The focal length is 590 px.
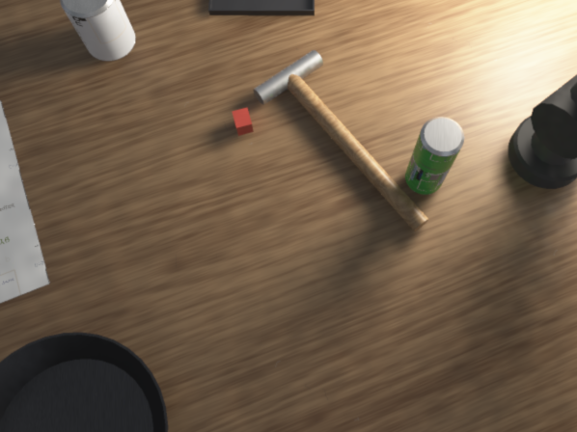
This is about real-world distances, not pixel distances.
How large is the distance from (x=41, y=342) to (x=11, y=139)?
0.31 metres

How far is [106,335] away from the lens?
76.2 cm

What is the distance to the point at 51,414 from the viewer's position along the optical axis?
73.0cm

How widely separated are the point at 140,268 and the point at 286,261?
192mm

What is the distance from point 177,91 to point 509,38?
20.42 inches

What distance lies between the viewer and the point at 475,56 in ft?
2.88

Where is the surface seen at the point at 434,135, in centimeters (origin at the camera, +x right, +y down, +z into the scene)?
(17.5, -9.6, 68.8)

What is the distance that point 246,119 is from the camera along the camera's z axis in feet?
2.72

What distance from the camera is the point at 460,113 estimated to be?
33.30 inches

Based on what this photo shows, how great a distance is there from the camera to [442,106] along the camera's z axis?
0.85 meters

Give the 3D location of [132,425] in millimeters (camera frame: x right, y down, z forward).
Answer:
(-185, 249, 722)

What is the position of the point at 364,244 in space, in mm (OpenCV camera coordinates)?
(102, 38, 787)

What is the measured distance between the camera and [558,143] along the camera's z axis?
704 mm

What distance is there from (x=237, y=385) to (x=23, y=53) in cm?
59.6

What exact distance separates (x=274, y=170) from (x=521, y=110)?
37.5cm

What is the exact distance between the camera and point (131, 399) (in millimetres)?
731

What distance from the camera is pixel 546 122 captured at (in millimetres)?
698
